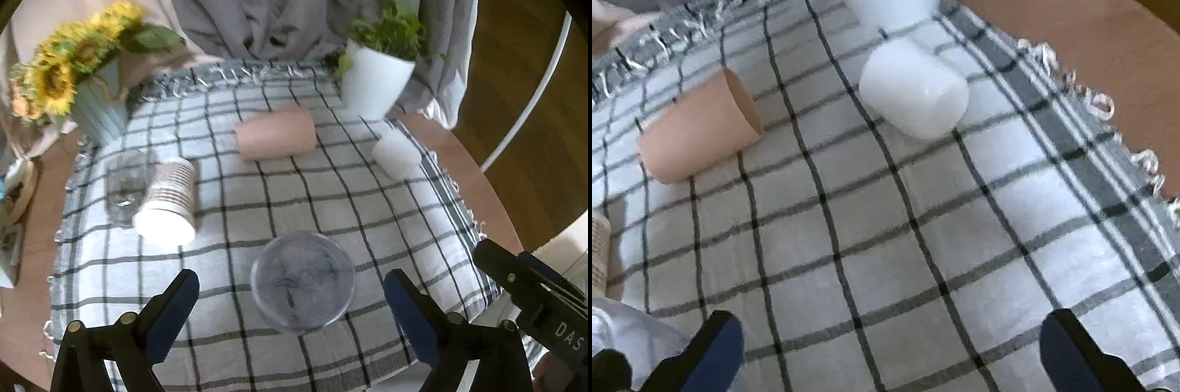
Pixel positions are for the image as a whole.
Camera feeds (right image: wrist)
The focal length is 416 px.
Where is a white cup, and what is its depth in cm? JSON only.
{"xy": [915, 92], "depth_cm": 28.9}
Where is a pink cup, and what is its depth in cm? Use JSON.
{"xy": [700, 132], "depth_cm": 32.3}
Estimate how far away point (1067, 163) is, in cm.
29.3
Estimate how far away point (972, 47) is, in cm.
38.1
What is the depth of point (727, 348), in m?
0.098
